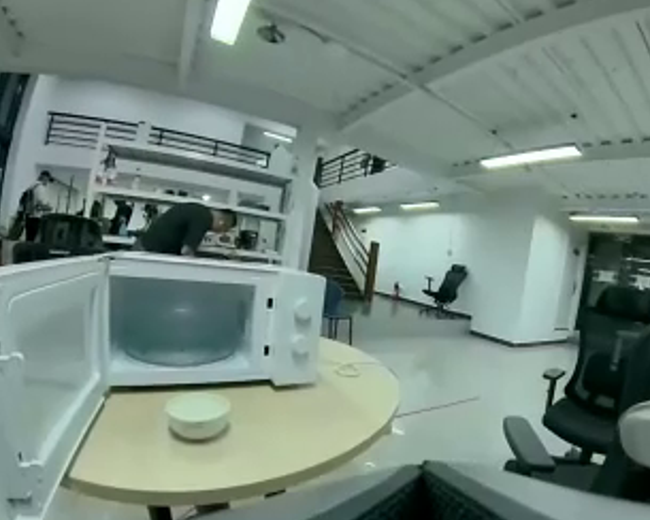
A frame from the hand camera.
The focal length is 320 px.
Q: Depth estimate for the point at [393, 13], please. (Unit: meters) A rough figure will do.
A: Around 2.14 meters
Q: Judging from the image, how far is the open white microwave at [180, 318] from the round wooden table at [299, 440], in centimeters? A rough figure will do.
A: Around 53 centimeters
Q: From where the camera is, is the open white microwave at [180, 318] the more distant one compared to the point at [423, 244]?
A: No
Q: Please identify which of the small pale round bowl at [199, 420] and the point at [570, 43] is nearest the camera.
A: The small pale round bowl at [199, 420]
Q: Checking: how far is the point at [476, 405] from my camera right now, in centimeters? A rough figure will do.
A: Around 232 centimeters
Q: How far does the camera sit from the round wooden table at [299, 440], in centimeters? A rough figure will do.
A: Around 51 centimeters
